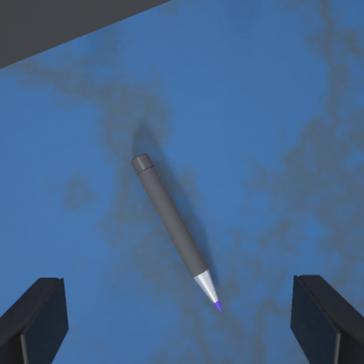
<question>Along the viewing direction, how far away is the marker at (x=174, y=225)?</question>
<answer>19.2cm</answer>
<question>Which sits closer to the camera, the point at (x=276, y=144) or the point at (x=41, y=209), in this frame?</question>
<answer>the point at (x=41, y=209)</answer>
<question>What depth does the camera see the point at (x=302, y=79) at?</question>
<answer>25.1cm</answer>
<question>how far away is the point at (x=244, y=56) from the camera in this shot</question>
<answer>24.7cm</answer>
